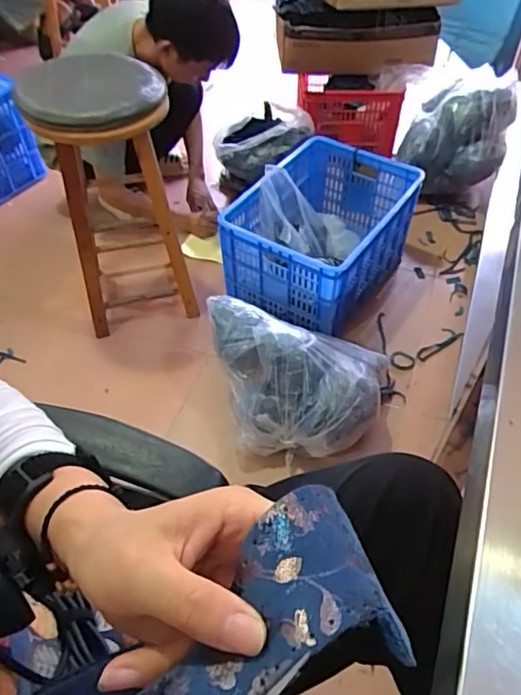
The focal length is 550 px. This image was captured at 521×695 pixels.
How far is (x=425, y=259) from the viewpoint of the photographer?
1.75 m

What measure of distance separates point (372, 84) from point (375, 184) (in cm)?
52.7

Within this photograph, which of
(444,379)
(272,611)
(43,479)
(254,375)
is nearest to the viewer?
(272,611)

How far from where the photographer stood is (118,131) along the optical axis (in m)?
1.12

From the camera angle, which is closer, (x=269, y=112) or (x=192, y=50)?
(x=192, y=50)

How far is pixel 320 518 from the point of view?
0.688 feet

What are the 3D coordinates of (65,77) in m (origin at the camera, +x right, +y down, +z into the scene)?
(-0.415, -0.573, 1.211)

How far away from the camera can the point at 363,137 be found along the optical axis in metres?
2.06

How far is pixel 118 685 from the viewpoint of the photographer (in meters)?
0.19

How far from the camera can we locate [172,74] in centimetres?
151.4

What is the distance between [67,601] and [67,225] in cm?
173.8

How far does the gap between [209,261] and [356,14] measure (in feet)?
3.08

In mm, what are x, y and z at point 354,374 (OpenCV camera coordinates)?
(200, 59, 1160)

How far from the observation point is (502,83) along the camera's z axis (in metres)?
1.79

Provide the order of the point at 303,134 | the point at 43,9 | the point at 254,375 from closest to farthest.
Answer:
the point at 254,375 < the point at 303,134 < the point at 43,9

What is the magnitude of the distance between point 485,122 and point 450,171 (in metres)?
0.17

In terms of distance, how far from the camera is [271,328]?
3.871 ft

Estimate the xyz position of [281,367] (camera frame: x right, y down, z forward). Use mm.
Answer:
(45, 44, 1163)

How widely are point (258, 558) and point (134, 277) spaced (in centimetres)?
158.4

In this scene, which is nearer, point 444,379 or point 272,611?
point 272,611

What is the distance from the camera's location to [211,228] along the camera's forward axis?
5.932 feet

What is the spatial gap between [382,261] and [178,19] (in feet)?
2.64

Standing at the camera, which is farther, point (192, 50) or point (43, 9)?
point (43, 9)
